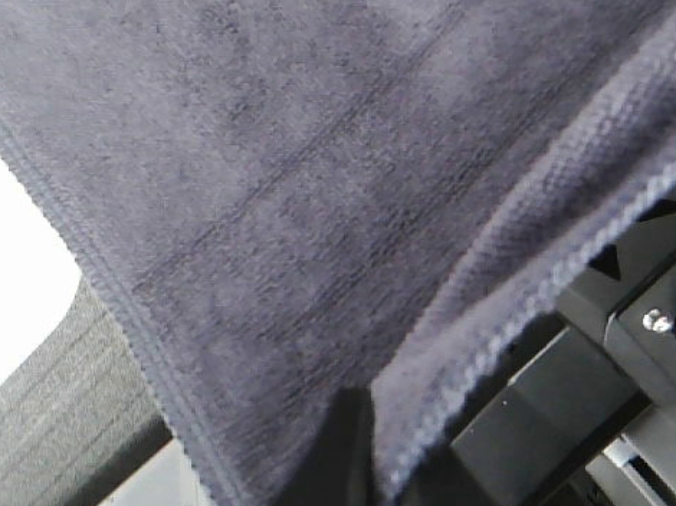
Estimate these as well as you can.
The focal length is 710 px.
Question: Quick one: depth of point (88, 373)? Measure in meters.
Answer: 1.096 meters

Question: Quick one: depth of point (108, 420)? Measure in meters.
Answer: 1.135 meters

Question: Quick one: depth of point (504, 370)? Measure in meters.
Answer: 0.365 meters

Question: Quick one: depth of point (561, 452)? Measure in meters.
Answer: 0.382 meters

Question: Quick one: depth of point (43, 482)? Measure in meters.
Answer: 1.160 meters

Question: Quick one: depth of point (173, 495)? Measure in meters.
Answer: 0.961 meters

